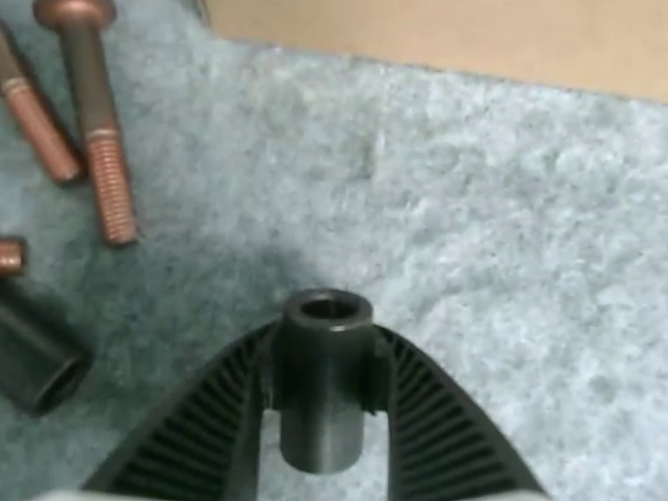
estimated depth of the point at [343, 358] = 11 centimeters.
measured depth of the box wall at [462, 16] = 13 centimeters.
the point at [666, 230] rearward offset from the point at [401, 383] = 4 centimeters.
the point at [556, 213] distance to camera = 15 centimeters.
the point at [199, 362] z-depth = 14 centimeters.
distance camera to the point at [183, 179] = 15 centimeters.
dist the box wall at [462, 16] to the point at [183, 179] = 8 centimeters.
